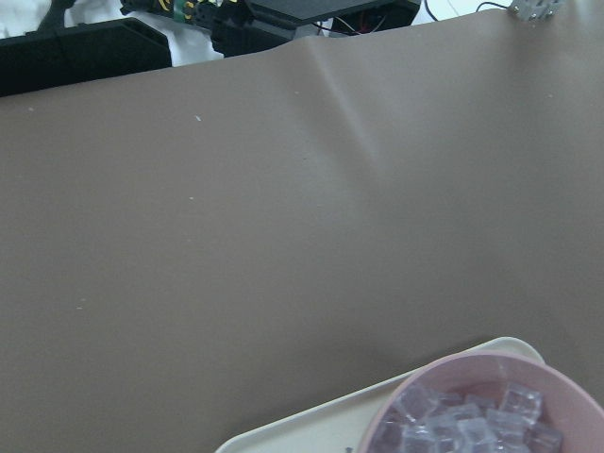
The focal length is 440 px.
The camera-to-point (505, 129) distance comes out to 529 millimetres.
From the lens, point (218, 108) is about 468 millimetres away.
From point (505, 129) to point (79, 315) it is 497 millimetres.
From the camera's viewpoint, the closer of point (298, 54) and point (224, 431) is point (224, 431).
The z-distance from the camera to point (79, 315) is 358 millimetres.
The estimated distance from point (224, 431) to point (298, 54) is 411 millimetres.
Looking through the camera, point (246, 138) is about 459 millimetres away.
